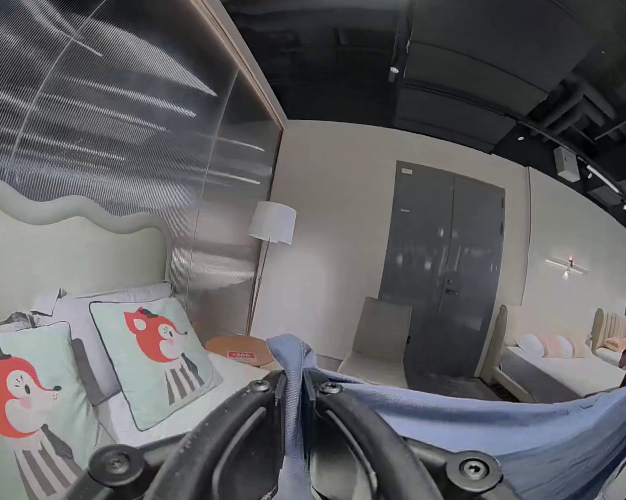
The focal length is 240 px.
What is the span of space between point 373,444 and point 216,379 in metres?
0.92

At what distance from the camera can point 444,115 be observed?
6.639 feet

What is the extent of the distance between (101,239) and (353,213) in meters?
2.26

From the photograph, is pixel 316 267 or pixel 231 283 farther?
pixel 316 267

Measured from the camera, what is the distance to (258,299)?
2.58m

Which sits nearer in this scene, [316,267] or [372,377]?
[372,377]

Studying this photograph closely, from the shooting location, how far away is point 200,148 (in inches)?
53.52

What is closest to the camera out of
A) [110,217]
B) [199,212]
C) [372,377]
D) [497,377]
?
[110,217]

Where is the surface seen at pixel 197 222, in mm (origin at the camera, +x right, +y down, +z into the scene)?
(-765, -195, 1456)

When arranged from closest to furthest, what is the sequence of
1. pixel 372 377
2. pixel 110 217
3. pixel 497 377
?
pixel 110 217
pixel 372 377
pixel 497 377

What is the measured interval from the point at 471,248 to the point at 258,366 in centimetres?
246.5

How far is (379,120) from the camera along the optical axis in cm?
255.5

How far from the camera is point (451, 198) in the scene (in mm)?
2376

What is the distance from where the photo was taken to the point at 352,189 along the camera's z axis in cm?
255.0

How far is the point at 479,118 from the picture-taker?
183.0cm

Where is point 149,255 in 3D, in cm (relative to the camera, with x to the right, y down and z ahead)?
(-79.6, 0.8, 97.5)

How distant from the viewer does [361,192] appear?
2.53m

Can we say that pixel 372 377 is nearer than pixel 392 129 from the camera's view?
Yes

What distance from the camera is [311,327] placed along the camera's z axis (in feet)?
8.12

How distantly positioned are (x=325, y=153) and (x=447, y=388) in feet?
9.71

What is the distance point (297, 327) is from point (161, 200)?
1.91 metres

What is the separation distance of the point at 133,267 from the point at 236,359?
2.582 feet

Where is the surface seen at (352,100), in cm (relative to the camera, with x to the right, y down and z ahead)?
(51.7, -190.3, 262.8)
